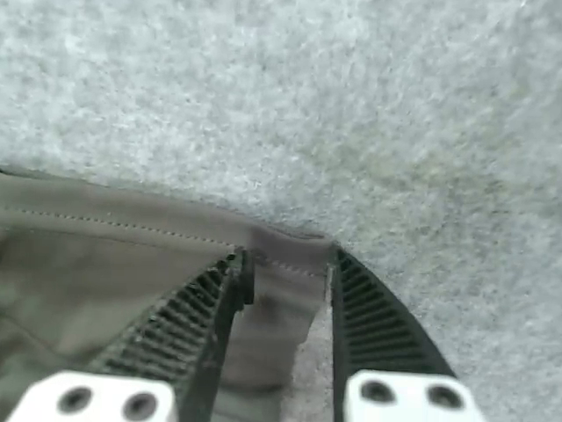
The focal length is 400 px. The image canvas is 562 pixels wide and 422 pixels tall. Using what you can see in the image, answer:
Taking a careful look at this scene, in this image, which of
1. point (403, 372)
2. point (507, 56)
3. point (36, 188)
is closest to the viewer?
point (403, 372)

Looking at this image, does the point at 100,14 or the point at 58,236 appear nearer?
the point at 100,14

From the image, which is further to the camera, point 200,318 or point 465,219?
point 465,219

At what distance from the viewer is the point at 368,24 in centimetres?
10.3

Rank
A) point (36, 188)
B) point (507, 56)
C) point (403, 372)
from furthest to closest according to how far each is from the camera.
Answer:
1. point (36, 188)
2. point (507, 56)
3. point (403, 372)

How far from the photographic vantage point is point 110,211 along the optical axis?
0.414ft

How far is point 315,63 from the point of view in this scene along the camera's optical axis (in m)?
0.107

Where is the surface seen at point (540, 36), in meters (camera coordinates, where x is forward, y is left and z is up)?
(0.101, -0.067, 0.043)

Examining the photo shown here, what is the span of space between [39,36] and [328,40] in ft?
0.259

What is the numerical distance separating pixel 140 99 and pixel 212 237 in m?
0.046

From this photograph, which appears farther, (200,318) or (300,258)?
(300,258)

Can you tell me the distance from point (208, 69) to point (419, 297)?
0.099 m

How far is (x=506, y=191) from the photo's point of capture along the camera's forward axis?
118 millimetres

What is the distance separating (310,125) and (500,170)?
5.6 centimetres

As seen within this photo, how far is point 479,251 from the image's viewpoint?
127mm

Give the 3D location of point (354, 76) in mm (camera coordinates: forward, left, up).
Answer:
(108, -21, 35)

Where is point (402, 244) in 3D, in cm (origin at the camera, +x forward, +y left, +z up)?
(12.8, -4.0, -1.2)

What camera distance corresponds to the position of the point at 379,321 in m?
0.095

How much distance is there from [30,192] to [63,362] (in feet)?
0.206

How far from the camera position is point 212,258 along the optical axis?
0.426ft

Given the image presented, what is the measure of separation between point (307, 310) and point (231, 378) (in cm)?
3.8

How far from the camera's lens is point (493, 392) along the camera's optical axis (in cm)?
15.0

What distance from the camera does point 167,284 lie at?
133 mm
